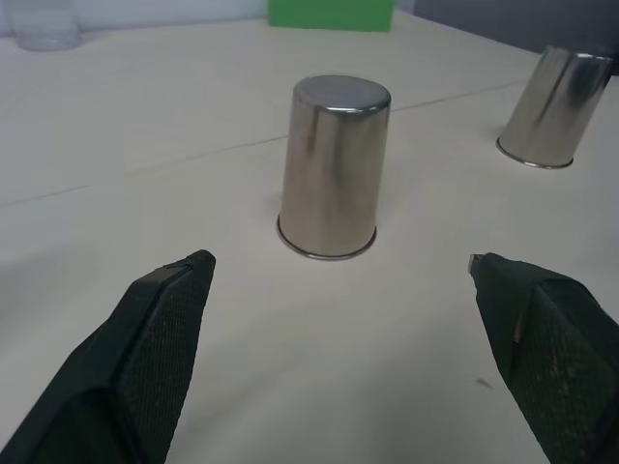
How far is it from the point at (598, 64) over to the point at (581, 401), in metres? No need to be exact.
0.27m
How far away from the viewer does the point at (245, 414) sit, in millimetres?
116mm
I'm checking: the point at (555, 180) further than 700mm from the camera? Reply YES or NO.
NO
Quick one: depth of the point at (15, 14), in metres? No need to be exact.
0.41m
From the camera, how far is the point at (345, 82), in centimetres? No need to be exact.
18cm
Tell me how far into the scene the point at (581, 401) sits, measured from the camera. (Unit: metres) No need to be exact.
0.06m
